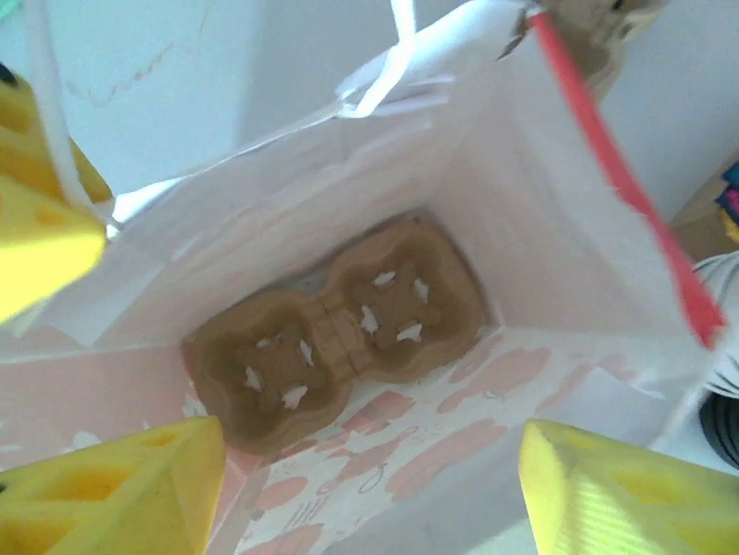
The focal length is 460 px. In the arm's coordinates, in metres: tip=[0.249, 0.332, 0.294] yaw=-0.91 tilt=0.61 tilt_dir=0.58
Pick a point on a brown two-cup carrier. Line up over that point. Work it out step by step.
Brown two-cup carrier: pixel (336, 335)
Where the gripper would land: (351, 368)
Offset right in the picture ~ -0.012 m
Offset up in the picture ~ 0.024 m
Picture right, in the arm's axes = (cos(yaw), sin(yaw)) = (cos(-0.91), sin(-0.91)) = (0.614, -0.790)
Picture up, in the arm's axes = (-sin(yaw), cos(yaw)) = (0.790, 0.614)
Move = offset right * picture right + offset up * picture up = -0.012 * (0.614, -0.790) + 0.024 * (0.790, 0.614) = (0.012, 0.024) m
Goal = tip + move = (0.249, 0.332) + (0.012, 0.024) = (0.261, 0.356) m
Length of the move = sqrt(0.012**2 + 0.024**2) = 0.027 m
Lined up already (within 0.02 m)? 0.027 >= 0.02, so no
